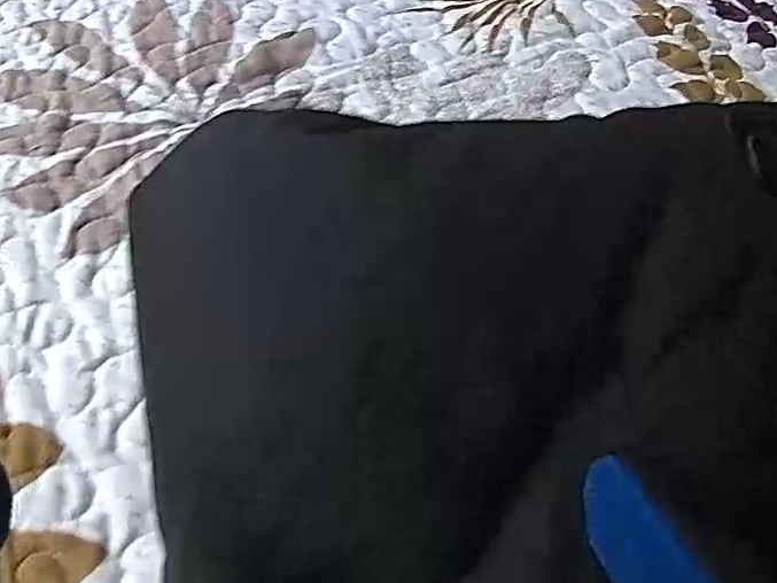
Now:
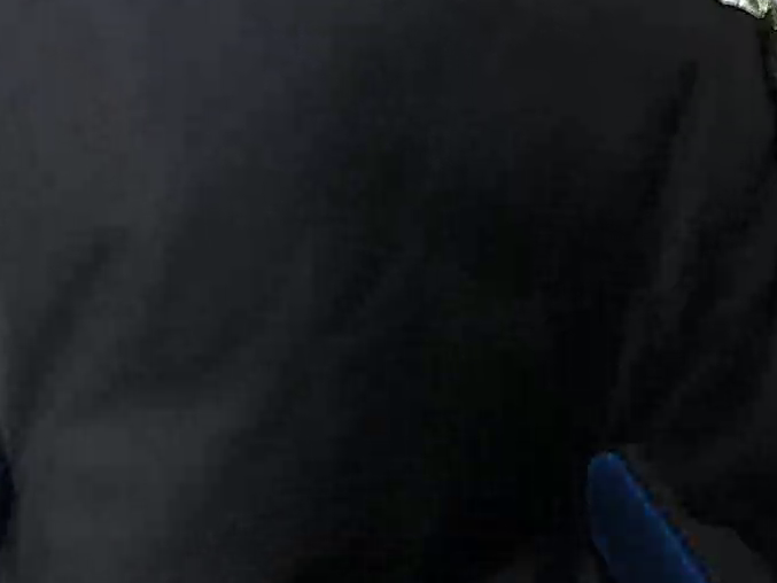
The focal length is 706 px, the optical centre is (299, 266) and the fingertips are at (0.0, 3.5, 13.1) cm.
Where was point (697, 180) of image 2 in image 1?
[665, 290]
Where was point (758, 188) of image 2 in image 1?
[729, 281]
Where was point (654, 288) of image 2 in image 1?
[629, 372]
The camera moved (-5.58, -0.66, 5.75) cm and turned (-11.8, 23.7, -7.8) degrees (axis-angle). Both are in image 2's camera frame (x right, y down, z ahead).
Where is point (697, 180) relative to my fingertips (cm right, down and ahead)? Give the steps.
In image 1: (665, 290)
Lens distortion: large, but it has little effect on this depth
Without the rotation = (665, 290) rotated by (11.8, -23.7, 7.8) degrees = (350, 173)
Disparity in x = 350 - 697 = -347 px
Pixels from centre = 350 - 299 = 51 px
Depth = (focal length * move right - pixels from centre * move ahead) / disparity = (706 * (-5.58) - 51 * 5.75) / (-347) = (-3939.48 - 293.25) / (-347) = -4232.73 / (-347) = 12.2 cm
Right of the camera ~ 7.8 cm
Down from the camera ~ -1.7 cm
From the fingertips = (right, down, depth) - fingertips = (7.8, -1.7, 12.2) - (0.0, 3.5, 13.1) = (7.8, -5.2, -0.9) cm
Would the fingertips close on that exact spot? no
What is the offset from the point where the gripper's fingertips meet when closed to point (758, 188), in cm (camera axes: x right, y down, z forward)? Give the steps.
In image 1: (729, 281)
Lens distortion: large, but it has little effect on this depth
Without the rotation = (729, 281) rotated by (11.8, -23.7, 7.8) degrees = (400, 173)
Disparity in x = 400 - 758 = -358 px
Pixels from centre = 400 - 299 = 101 px
Depth = (focal length * move right - pixels from centre * move ahead) / disparity = (706 * (-5.58) - 101 * 5.75) / (-358) = (-3939.48 - 580.75) / (-358) = -4520.23 / (-358) = 12.6 cm
Right of the camera ~ 9.7 cm
Down from the camera ~ -1.6 cm
From the fingertips = (right, down, depth) - fingertips = (9.7, -1.6, 12.6) - (0.0, 3.5, 13.1) = (9.7, -5.1, -0.5) cm
Would the fingertips close on that exact spot? no
